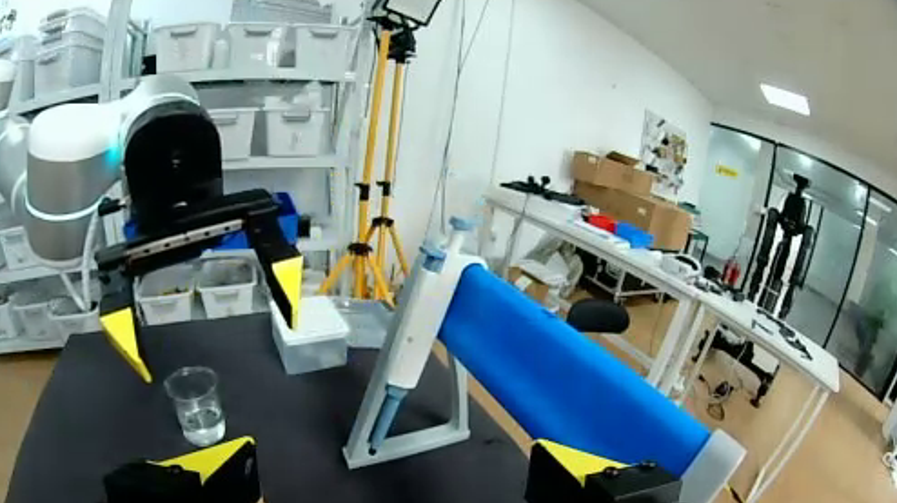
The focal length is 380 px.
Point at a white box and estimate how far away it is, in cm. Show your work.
Pixel: (313, 347)
Opposite edges: (275, 340), (347, 328)
Size in pixels = sqrt((347 - 275)^2 + (340 - 328)^2) = 73 px
Physical size: about 11.1 cm
Depth = focal length * physical size / size in pixels = 380 * 11.1 / 73 = 57.8 cm
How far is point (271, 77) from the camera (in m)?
1.41
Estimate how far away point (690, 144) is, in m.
3.57
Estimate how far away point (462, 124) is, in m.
2.46
